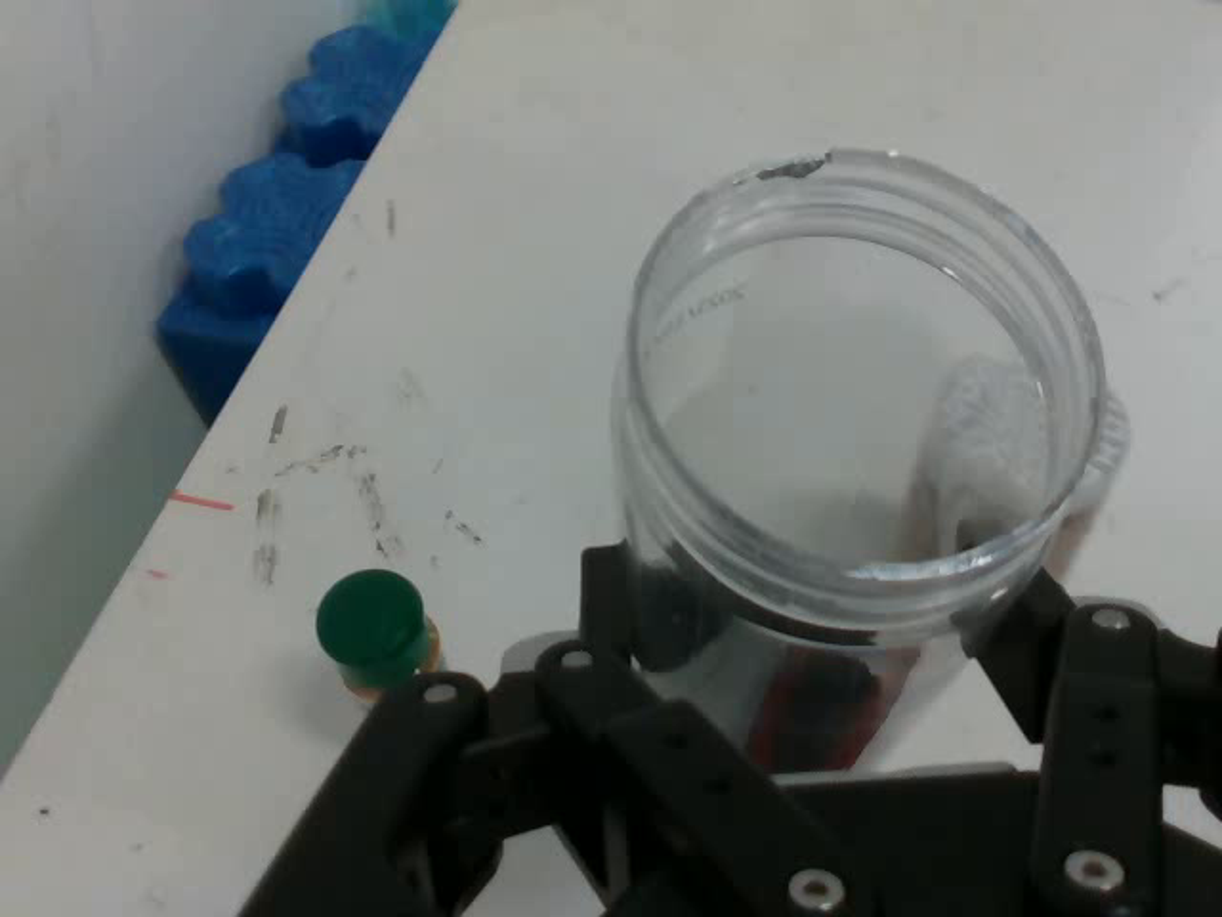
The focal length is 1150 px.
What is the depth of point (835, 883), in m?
0.092
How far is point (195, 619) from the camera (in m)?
0.512
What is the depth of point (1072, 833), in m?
0.101
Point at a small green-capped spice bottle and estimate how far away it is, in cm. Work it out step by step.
Position in the image: (375, 631)
Endpoints: (329, 655), (422, 607)
Span in the image = sqrt((422 - 329)**2 + (655 - 607)**2) = 105 px
Physical span ~ 3.4 cm
Distance = focal length * physical span / span in the image = 1150 * 3.4 / 105 = 37.2 cm
